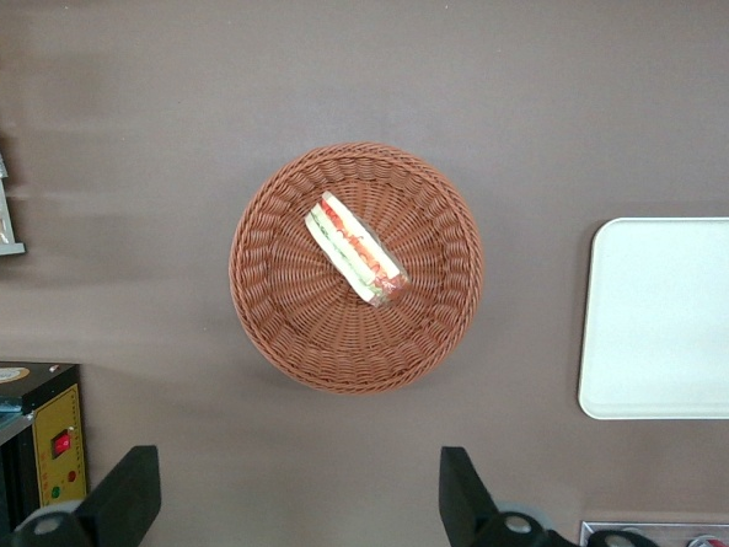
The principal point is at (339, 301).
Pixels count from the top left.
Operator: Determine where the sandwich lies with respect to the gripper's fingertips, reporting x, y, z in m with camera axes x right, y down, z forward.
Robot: (0.029, -0.107, 0.340)
